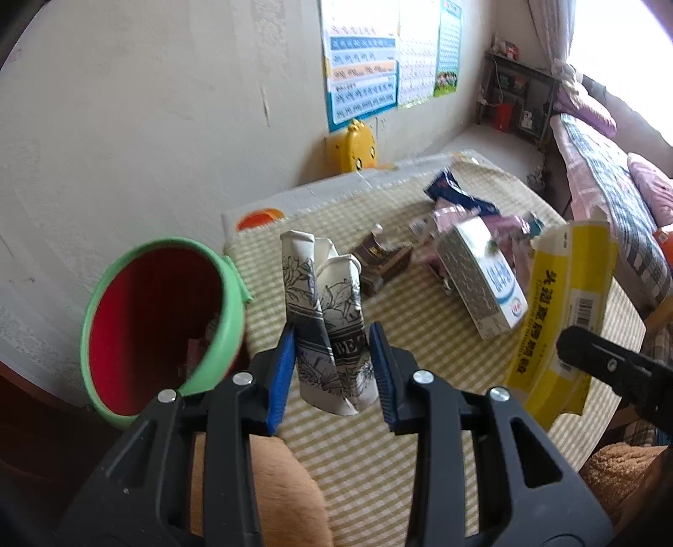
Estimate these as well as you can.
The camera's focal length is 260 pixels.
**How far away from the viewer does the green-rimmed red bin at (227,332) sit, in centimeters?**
21.3 cm

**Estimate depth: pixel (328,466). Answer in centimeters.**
16.1 cm

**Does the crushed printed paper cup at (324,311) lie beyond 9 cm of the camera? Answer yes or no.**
yes

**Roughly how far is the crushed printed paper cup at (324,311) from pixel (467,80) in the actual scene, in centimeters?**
195.3 cm

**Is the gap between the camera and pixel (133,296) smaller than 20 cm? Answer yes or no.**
no

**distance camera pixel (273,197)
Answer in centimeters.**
38.3 cm

